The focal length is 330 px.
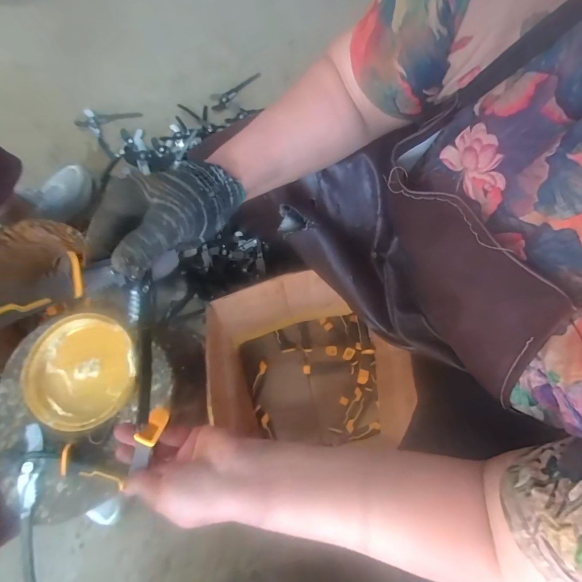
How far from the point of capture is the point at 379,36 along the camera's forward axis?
0.260m

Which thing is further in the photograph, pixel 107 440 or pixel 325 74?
pixel 107 440

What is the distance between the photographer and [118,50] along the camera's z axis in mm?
1253

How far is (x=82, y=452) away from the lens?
37.6 cm

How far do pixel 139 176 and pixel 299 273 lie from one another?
0.314 m

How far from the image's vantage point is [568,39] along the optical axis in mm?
162

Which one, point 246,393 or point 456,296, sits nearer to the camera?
point 456,296

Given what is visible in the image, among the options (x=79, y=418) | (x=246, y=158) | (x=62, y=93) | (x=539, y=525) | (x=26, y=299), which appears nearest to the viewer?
(x=539, y=525)

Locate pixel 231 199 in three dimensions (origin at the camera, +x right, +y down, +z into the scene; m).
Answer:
(-0.053, -0.082, 0.291)

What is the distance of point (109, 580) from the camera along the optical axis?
25.11 inches

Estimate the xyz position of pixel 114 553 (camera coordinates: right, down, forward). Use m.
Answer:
(-0.350, 0.519, 0.648)

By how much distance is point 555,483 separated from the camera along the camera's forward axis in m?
0.200

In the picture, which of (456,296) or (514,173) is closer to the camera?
(514,173)

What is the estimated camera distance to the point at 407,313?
1.348 ft

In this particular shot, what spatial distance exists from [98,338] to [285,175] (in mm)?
298

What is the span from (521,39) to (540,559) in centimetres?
30.4

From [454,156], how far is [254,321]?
43.1cm

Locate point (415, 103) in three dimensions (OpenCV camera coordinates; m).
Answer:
(0.107, -0.160, 0.280)

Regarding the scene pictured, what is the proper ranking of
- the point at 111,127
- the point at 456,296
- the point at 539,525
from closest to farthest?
the point at 539,525, the point at 456,296, the point at 111,127

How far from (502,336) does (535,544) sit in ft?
0.416

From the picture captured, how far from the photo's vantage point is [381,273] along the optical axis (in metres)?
0.431

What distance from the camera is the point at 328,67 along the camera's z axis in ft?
1.050

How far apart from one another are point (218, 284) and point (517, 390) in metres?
0.569
